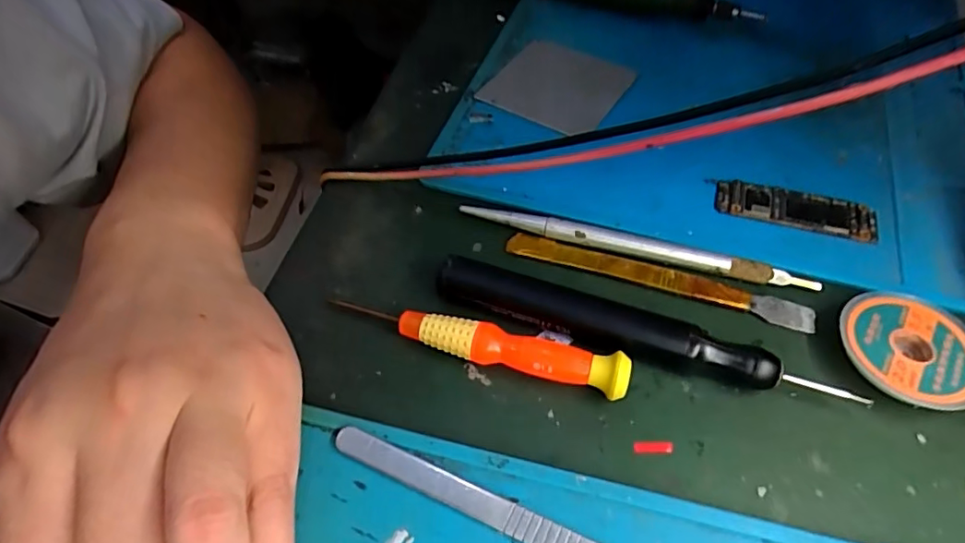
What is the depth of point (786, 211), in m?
0.228
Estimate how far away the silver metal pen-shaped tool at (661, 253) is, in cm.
22.3
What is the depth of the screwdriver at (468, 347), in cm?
19.7
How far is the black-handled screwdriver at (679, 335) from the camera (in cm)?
19.8
